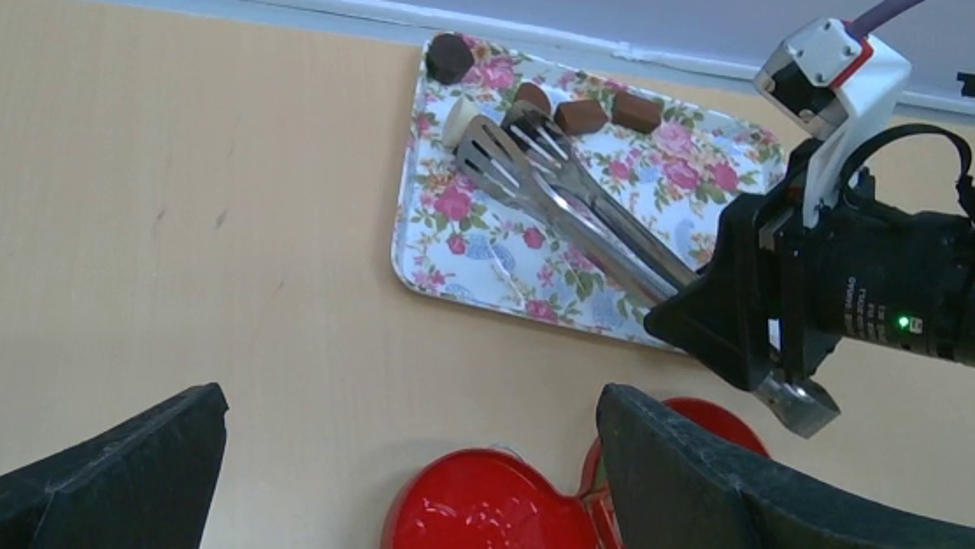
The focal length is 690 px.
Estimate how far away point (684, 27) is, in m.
0.56
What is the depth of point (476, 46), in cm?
49.3
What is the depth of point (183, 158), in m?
0.41
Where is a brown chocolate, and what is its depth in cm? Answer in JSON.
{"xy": [633, 111], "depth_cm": 50.6}
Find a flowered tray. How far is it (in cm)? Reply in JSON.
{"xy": [465, 249], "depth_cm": 43.3}
